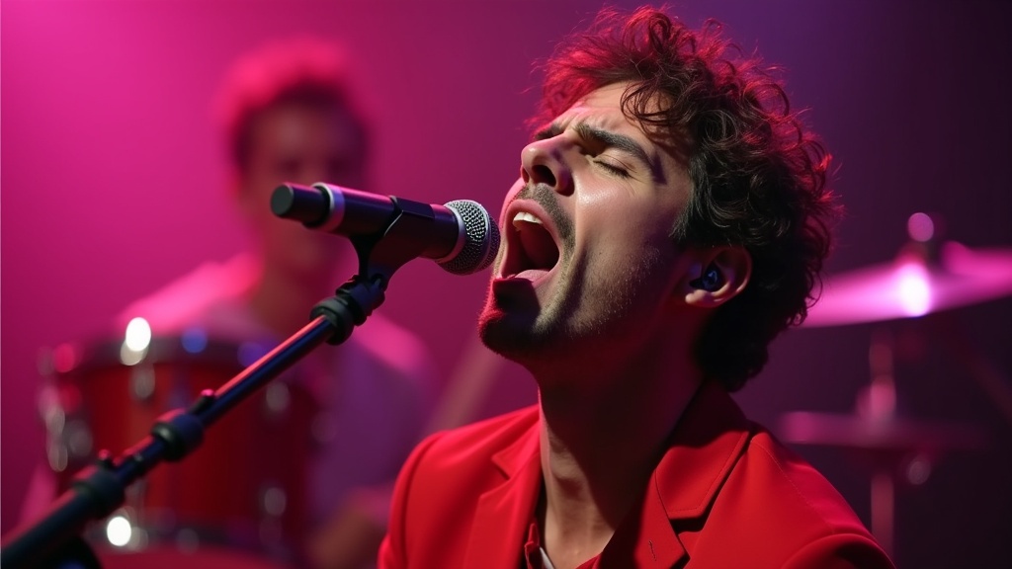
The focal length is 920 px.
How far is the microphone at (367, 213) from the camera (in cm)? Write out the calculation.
Opposite edges: (270, 210), (500, 236)
Physical size across the view ≈ 36.7 cm
Apparent size = sqrt((500 - 270)^2 + (236 - 210)^2) = 231 px
Depth = focal length * physical size / apparent size = 920 * 36.7 / 231 = 146.2 cm
